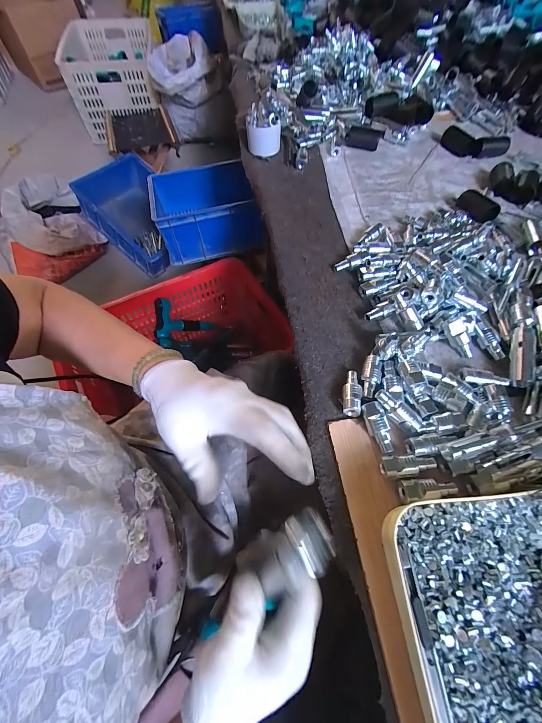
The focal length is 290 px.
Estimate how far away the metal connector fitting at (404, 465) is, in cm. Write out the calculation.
Edge pixels: (380, 468), (437, 465)
Real size ≈ 5.5 cm
Size in the image = sqrt((437 - 380)^2 + (468 - 465)^2) = 57 px
Depth = focal length * real size / size in the image = 290 * 5.5 / 57 = 28.0 cm
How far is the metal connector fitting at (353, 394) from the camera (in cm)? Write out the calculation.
Edge pixels: (352, 370), (352, 418)
Real size ≈ 5.3 cm
Size in the image = 418 - 370 = 48 px
Depth = focal length * real size / size in the image = 290 * 5.3 / 48 = 32.0 cm
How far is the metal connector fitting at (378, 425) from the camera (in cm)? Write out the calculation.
Edge pixels: (369, 402), (389, 455)
Real size ≈ 5.9 cm
Size in the image = sqrt((389 - 369)^2 + (455 - 402)^2) = 57 px
Depth = focal length * real size / size in the image = 290 * 5.9 / 57 = 30.0 cm
